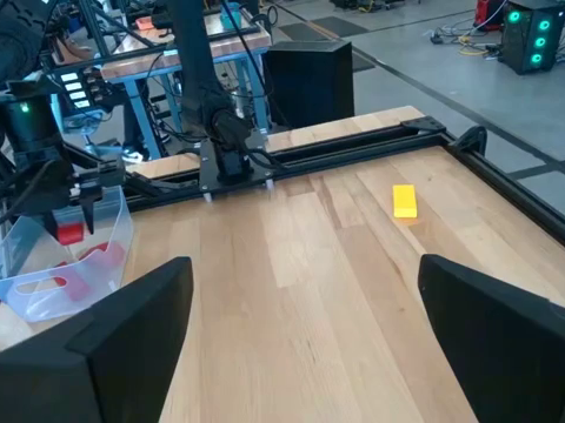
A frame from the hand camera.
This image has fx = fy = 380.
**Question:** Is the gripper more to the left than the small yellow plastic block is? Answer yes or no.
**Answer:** yes

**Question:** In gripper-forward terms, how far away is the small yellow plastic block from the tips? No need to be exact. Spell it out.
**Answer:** forty centimetres

